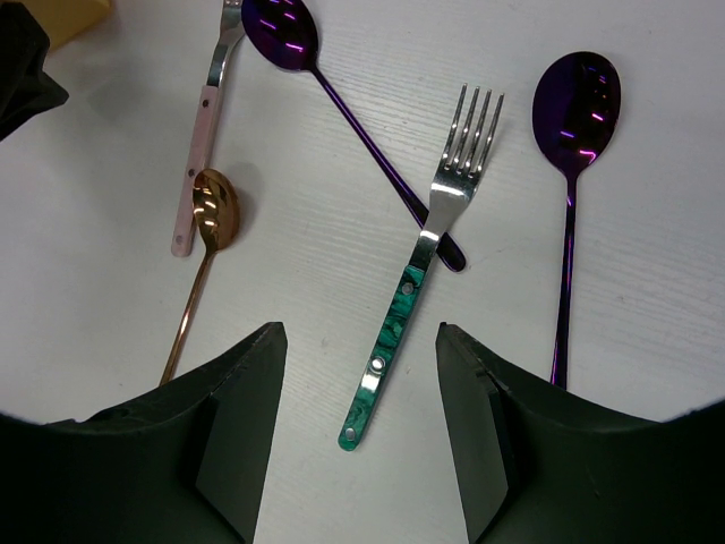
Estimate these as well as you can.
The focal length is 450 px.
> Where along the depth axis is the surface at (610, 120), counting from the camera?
0.203 m
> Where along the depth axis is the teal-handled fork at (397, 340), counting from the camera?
0.248 m
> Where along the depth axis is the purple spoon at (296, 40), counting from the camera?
0.263 m
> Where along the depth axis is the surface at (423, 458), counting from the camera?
0.253 m
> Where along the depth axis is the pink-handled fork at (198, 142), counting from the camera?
0.293 m
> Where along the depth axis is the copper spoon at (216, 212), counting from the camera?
0.271 m
